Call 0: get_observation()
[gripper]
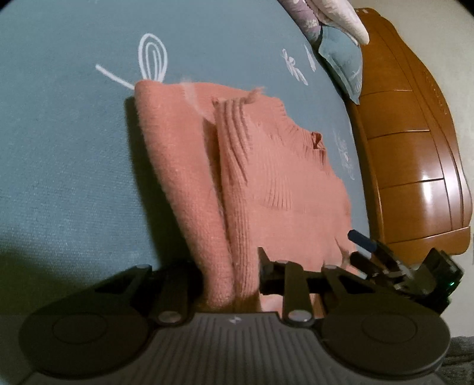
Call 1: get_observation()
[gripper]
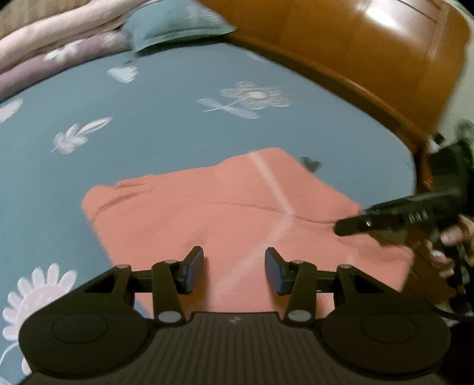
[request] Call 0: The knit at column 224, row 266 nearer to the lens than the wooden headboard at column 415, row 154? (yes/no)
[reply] Yes.
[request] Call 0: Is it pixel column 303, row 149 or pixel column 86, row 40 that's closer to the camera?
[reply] Comparing pixel column 303, row 149 with pixel column 86, row 40, the nearer to the camera is pixel column 86, row 40.
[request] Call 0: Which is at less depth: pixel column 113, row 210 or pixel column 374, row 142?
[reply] Between pixel column 113, row 210 and pixel column 374, row 142, the lens is nearest to pixel column 113, row 210.
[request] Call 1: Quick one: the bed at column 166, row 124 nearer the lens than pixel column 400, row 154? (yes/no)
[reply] Yes.
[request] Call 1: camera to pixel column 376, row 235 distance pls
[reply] Pixel column 376, row 235 lies at roughly 21.1 cm from the camera.
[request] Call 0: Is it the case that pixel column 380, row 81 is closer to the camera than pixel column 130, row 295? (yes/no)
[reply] No.
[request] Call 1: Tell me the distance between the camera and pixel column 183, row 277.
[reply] By my estimate, pixel column 183, row 277 is 10.0 cm from the camera.
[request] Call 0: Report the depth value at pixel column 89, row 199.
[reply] The estimated depth of pixel column 89, row 199 from the camera is 8.5 cm.
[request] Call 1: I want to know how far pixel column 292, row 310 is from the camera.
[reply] The distance from the camera to pixel column 292, row 310 is 6.4 cm.
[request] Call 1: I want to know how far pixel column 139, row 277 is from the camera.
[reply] The depth of pixel column 139, row 277 is 9.5 cm.
